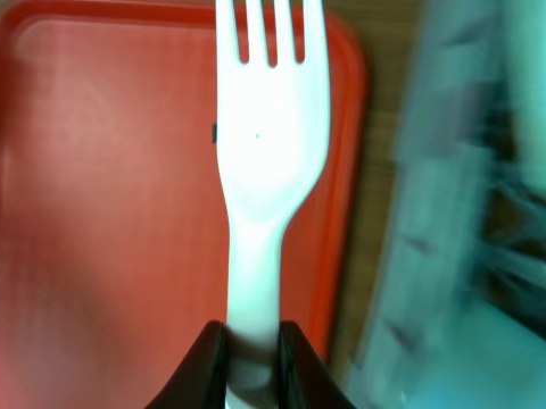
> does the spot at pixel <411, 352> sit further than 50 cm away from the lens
no
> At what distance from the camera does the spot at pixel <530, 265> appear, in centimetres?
25.2 cm
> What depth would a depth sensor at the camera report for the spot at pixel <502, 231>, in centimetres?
25.8 cm
